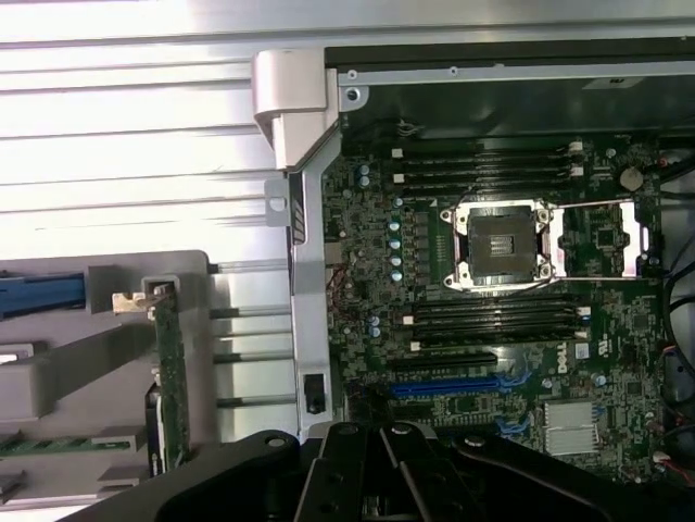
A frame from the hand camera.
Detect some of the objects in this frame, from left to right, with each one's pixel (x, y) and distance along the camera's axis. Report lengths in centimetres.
1. blue plastic part: [20, 296]; 26.4 cm
2. black memory slot: [409, 170]; 35.1 cm
3. black memory slot: [412, 157]; 35.2 cm
4. black memory slot: [422, 309]; 35.8 cm
5. black memory slot: [441, 339]; 35.9 cm
6. black memory slot: [444, 317]; 36.0 cm
7. black memory slot: [452, 330]; 36.0 cm
8. black memory slot: [479, 359]; 36.1 cm
9. blue plastic part: [494, 383]; 35.9 cm
10. metal CPU socket: [504, 243]; 36.0 cm
11. blue plastic part: [505, 429]; 35.9 cm
12. black memory slot: [515, 175]; 35.8 cm
13. black memory slot: [520, 188]; 35.9 cm
14. black memory slot: [553, 314]; 36.1 cm
15. green motherboard: [568, 369]; 36.7 cm

